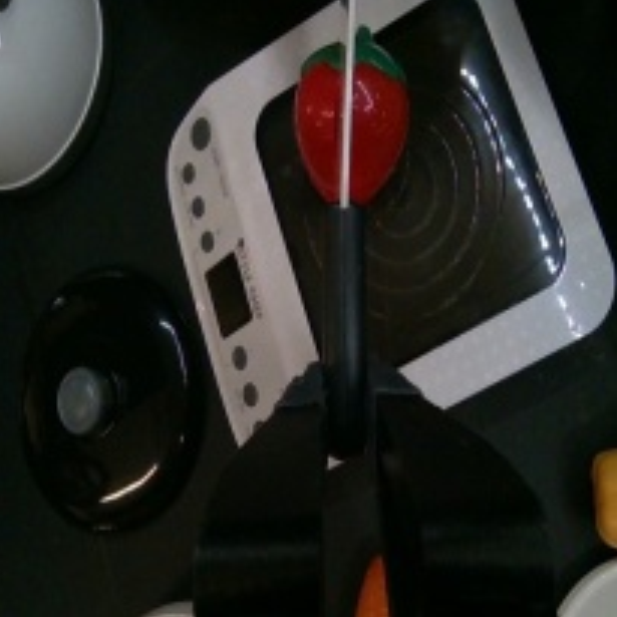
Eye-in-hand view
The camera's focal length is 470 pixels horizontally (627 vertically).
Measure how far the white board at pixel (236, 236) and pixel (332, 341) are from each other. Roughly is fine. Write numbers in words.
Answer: Twelve centimetres
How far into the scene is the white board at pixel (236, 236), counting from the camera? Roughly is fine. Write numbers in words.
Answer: Twenty-three centimetres
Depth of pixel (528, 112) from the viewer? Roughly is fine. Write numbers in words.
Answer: Twenty-one centimetres
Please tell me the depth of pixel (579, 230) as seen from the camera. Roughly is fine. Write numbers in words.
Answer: Twenty centimetres
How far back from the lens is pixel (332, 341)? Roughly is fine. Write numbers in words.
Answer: Twelve centimetres
